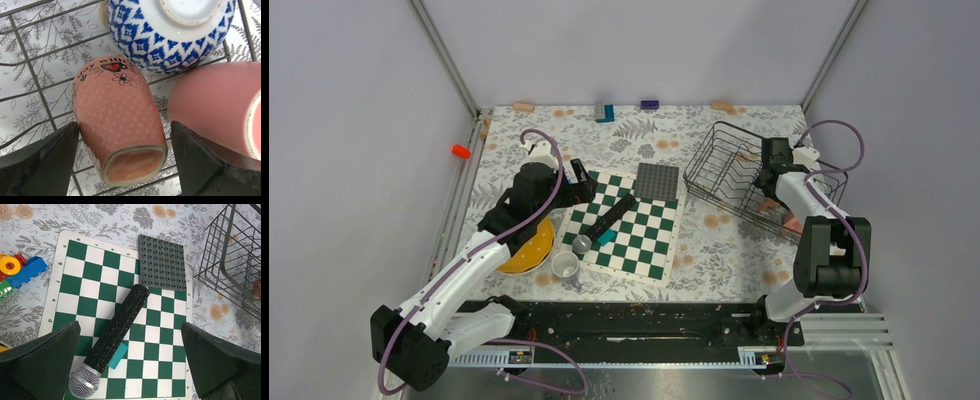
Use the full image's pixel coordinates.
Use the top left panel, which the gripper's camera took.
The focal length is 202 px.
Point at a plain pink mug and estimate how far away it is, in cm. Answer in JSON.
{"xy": [247, 113], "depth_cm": 10.4}
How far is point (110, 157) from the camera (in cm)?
11.5
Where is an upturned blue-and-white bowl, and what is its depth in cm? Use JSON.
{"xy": [169, 24], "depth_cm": 14.9}
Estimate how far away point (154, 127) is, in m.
0.125
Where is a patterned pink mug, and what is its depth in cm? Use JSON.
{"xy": [119, 113], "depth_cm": 12.5}
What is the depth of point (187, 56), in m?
0.166
